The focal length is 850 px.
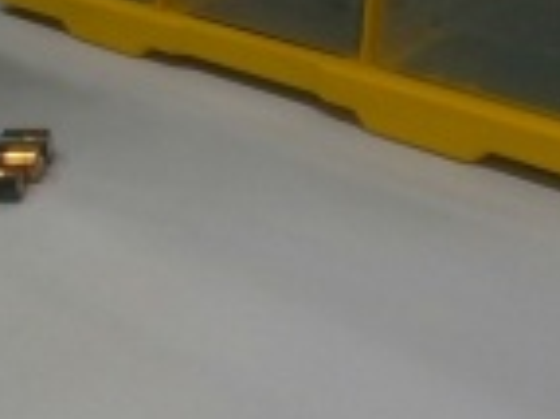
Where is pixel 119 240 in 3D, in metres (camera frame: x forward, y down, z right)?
(0.308, 0.012, -0.058)

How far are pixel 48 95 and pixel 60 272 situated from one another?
5.88 inches

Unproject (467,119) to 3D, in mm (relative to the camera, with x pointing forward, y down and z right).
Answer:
(355, -36, 76)

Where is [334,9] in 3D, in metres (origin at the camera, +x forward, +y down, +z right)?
(0.388, -0.087, 0.024)

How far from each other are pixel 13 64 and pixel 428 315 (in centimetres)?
27.4

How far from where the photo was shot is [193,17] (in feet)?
1.443

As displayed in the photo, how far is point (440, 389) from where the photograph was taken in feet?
0.801

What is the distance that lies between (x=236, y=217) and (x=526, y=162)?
119 millimetres

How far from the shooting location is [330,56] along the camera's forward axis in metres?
0.397

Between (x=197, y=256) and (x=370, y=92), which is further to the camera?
(x=370, y=92)

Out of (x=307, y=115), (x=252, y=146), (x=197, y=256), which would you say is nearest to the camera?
(x=197, y=256)

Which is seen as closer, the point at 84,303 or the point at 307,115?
the point at 84,303

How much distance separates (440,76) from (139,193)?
5.34 inches

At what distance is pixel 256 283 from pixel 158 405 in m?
0.065

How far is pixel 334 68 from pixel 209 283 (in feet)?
0.465

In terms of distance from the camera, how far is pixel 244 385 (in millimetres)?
244

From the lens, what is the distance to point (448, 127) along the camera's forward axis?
36.1cm

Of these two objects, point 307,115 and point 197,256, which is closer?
point 197,256

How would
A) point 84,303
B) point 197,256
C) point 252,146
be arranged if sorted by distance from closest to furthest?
1. point 84,303
2. point 197,256
3. point 252,146

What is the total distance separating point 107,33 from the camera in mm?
463

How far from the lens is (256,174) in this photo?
0.351 meters

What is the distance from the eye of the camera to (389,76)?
0.378 metres

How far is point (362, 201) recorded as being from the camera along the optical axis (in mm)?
335
